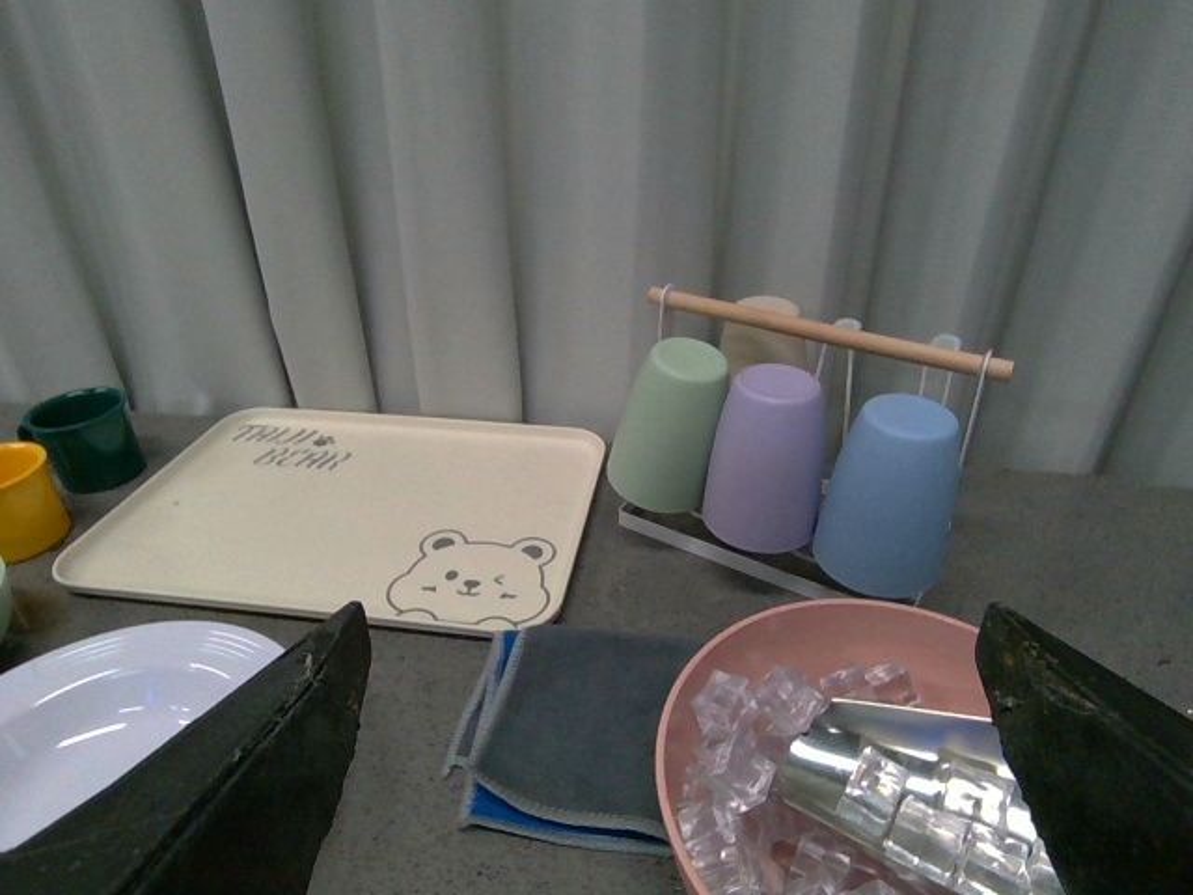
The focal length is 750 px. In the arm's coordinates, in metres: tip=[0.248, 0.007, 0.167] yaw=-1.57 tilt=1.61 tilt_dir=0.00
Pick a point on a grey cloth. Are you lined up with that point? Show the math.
Grey cloth: at (569, 728)
Where the gripper would land, going straight down: below the picture
Error right in the picture ≈ -0.032 m
Error up in the picture ≈ 0.217 m
Picture right, in the arm's axes = (cos(yaw), sin(yaw)) = (cos(-1.57), sin(-1.57)) = (0.001, -1.000)
Picture up, in the arm's axes = (-sin(yaw), cos(yaw)) = (1.000, 0.001)
Move = error right · picture right + error up · picture up = -0.032 · (0.001, -1.000) + 0.217 · (1.000, 0.001) = (0.217, 0.032) m
Goal = tip + move = (0.248, 0.007) + (0.217, 0.032) = (0.465, 0.039) m
Length of the move = √(0.217² + 0.032²) = 0.219 m
Lined up (within 0.02 m)? 0.219 ≥ 0.02, so no
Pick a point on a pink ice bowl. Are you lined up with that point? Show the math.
Pink ice bowl: at (822, 636)
Where the gripper would land, going straight down: below the picture
Error right in the picture ≈ 0.101 m
Error up in the picture ≈ 0.214 m
Picture right, in the arm's axes = (cos(yaw), sin(yaw)) = (cos(-1.57), sin(-1.57)) = (0.001, -1.000)
Picture up, in the arm's axes = (-sin(yaw), cos(yaw)) = (1.000, 0.001)
Move = error right · picture right + error up · picture up = 0.101 · (0.001, -1.000) + 0.214 · (1.000, 0.001) = (0.214, -0.101) m
Goal = tip + move = (0.248, 0.007) + (0.214, -0.101) = (0.462, -0.094) m
Length of the move = √(0.214² + (-0.101)²) = 0.237 m
Lined up (within 0.02 m)? 0.237 ≥ 0.02, so no
